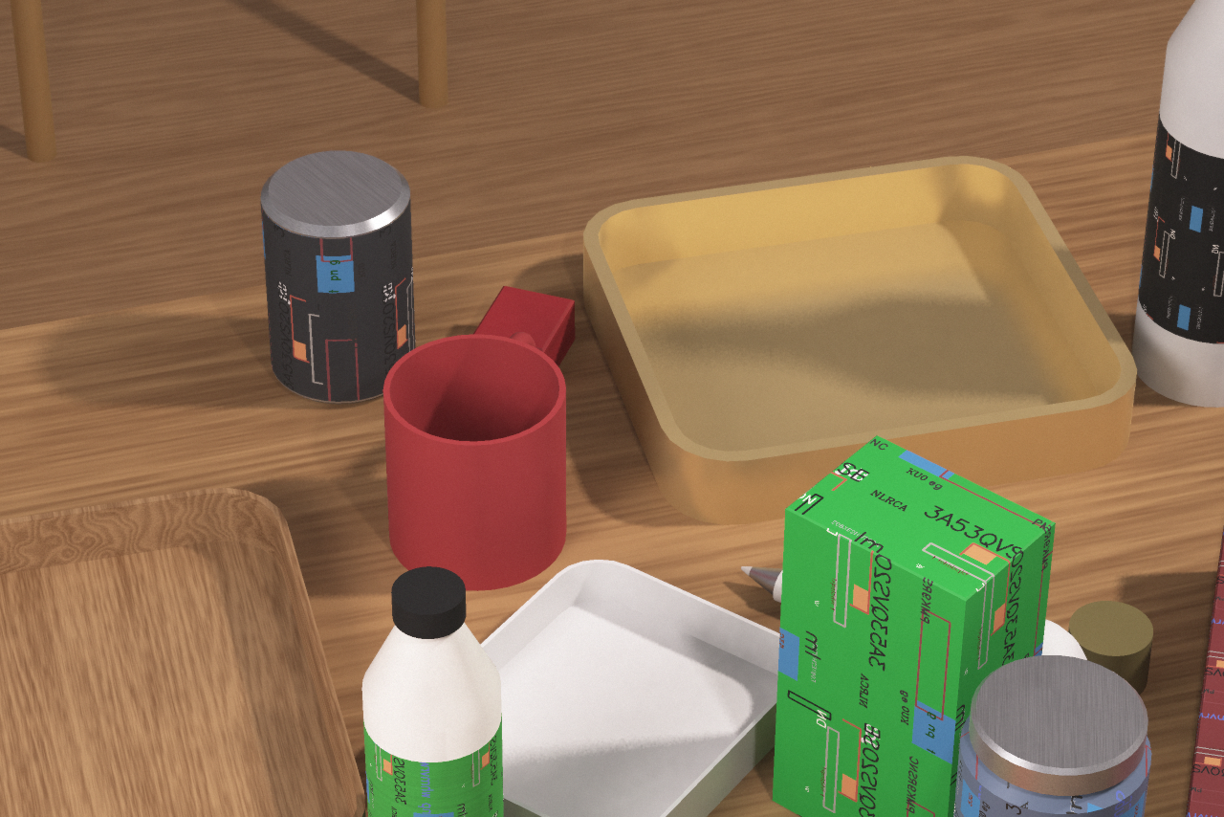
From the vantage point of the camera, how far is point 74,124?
3.510m

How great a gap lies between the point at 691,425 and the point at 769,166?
164.6 centimetres

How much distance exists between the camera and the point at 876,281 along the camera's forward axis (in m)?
1.932

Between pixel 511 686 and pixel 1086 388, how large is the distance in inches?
14.41

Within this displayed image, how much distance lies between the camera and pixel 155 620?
171.5 cm

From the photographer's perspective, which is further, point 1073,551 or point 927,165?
point 927,165

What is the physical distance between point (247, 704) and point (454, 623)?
224mm

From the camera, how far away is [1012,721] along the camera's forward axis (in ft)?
4.752

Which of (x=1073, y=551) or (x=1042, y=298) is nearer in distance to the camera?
(x=1073, y=551)

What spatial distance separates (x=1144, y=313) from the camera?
1.851 m

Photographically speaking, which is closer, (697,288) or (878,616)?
(878,616)

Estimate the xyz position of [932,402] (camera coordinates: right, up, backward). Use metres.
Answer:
(0.162, 0.003, -1.850)

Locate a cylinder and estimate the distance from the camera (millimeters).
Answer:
(1115,639), 1668 millimeters

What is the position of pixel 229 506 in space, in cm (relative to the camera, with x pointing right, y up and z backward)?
(-18.3, -4.7, -174.8)

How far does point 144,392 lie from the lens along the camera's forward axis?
185.8cm

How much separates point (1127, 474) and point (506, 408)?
310 millimetres

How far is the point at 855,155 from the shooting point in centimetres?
347.6

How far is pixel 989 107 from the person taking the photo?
354.3 centimetres

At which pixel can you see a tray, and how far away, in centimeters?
(852,333), 189.6 centimeters
